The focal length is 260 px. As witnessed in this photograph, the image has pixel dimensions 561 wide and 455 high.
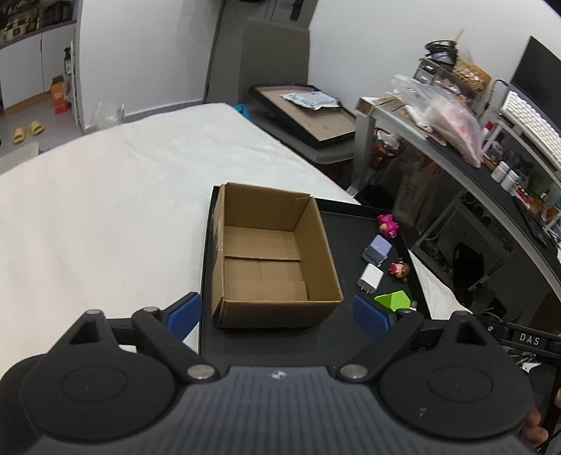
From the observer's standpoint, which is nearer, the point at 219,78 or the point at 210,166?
the point at 210,166

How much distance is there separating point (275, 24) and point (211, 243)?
91.9cm

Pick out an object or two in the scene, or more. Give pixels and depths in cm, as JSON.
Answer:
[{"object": "cardboard box", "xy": [270, 256], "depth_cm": 42.7}]

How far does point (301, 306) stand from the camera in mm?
291

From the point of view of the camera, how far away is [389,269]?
0.485 m

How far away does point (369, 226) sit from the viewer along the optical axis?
55.5 centimetres

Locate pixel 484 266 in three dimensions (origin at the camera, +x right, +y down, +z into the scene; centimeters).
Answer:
(77.7, 12.6, 74.6)

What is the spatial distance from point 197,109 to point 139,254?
0.567m

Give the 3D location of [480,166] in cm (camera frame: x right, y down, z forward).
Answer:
(53.5, -17.7, 51.4)

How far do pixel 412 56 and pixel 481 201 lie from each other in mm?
650

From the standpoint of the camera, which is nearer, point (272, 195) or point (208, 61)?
point (272, 195)

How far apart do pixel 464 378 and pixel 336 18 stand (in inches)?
49.24

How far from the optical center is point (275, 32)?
31.54 inches

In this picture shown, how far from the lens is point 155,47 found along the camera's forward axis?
1122 mm

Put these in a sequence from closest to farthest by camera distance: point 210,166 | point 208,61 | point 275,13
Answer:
point 210,166 < point 275,13 < point 208,61

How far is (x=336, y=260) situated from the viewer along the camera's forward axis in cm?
47.3

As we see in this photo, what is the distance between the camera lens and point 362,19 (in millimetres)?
745

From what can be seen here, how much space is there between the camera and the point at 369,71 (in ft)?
2.803
